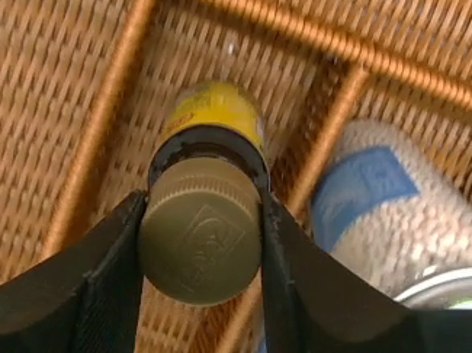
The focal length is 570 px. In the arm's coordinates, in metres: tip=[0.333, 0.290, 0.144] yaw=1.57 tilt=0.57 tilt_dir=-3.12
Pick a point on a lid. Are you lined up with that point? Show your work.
Lid: pixel (201, 225)
Where the gripper would land: (204, 206)
Gap right in the image: about 0.000 m
Gap up in the image: about 0.007 m (measured in the arm's xy plane; from this camera angle, the point appears below the landing spot)
Image right, in the arm's axes = (cos(yaw), sin(yaw)) = (cos(1.57), sin(1.57)) = (0.001, 1.000)
Image up, in the arm's axes = (-sin(yaw), cos(yaw)) = (-1.000, 0.001)
Move = gap right * image right + gap up * image up = 0.000 * (0.001, 1.000) + 0.007 * (-1.000, 0.001) = (-0.007, 0.000) m
Target = tip + move = (0.333, 0.290) + (-0.007, 0.000) = (0.326, 0.290) m
Length of the move = sqrt((-0.007)^2 + 0.000^2) = 0.007 m
Lined up (within 0.02 m)? 0.007 < 0.02, so yes
